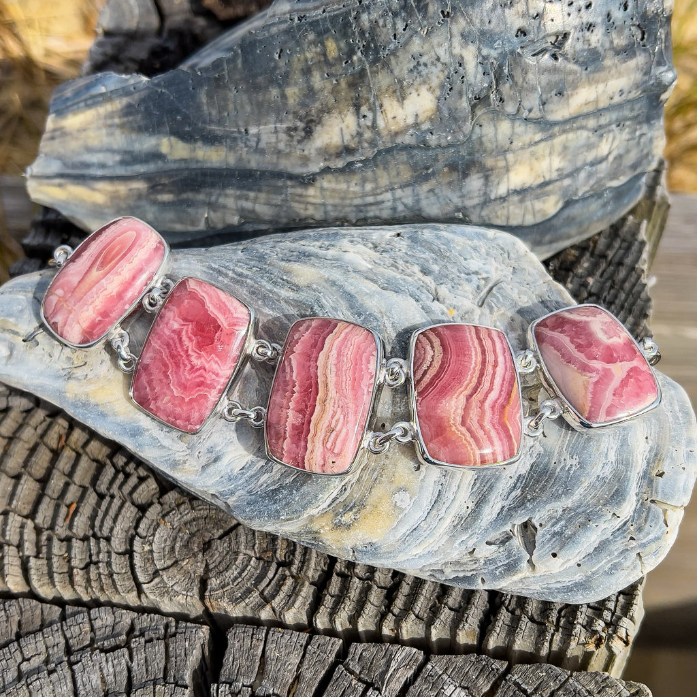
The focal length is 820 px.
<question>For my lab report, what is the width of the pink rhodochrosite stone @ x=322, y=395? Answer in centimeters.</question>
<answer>1.8</answer>
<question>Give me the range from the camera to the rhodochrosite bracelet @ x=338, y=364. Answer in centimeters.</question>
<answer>15.1</answer>
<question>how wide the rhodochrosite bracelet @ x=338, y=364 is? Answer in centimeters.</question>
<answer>2.8</answer>
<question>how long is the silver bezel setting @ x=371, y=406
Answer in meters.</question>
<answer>0.029</answer>
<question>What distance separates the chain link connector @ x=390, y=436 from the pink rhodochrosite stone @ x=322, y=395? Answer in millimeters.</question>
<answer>15</answer>
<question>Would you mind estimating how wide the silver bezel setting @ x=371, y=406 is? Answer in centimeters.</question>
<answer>2.0</answer>
